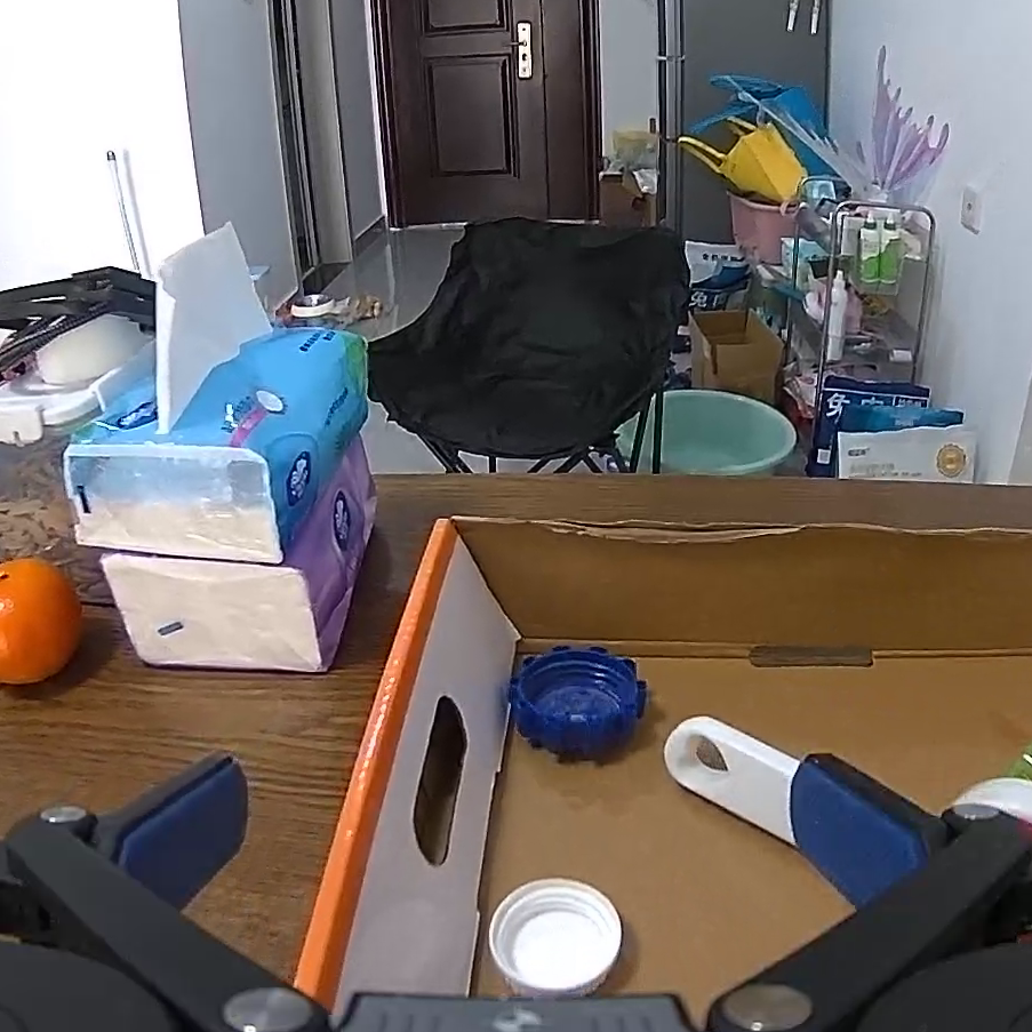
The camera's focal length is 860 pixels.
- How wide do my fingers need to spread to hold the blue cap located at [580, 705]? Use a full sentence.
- The span of the blue cap located at [580, 705] from edge to edge is 53mm.
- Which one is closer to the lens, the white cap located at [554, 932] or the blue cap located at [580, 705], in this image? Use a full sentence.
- Comparing the white cap located at [554, 932] and the blue cap located at [580, 705], the smaller distance from the camera belongs to the white cap.
